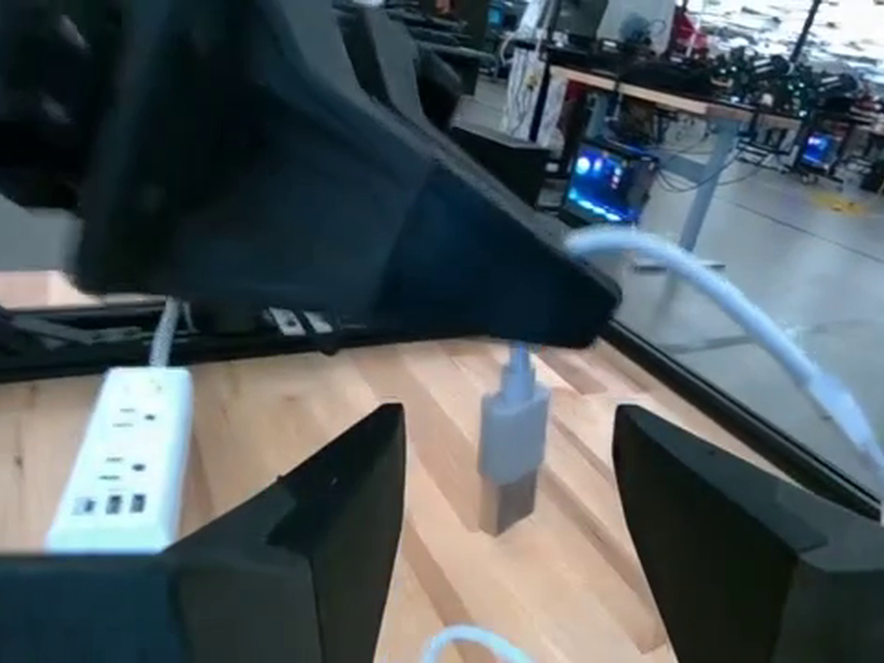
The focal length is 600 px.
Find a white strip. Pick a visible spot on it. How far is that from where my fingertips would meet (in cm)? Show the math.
Where the fingertips would meet: at (515, 427), depth ≈ 10.9 cm
White strip: at (120, 457), depth ≈ 30.3 cm
Ahead = object depth - fingertip depth = 30.3 - 10.9 = 19.4 cm
Right of the fingertips ≈ -18.2 cm
Down from the fingertips ≈ 4.9 cm
Straight-line distance = √(ahead² + right² + down²) = √(19.4² + (-18.2)² + 4.9²) = 27.0 cm
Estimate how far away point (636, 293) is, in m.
2.960
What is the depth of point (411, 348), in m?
0.537
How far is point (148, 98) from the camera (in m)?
0.086
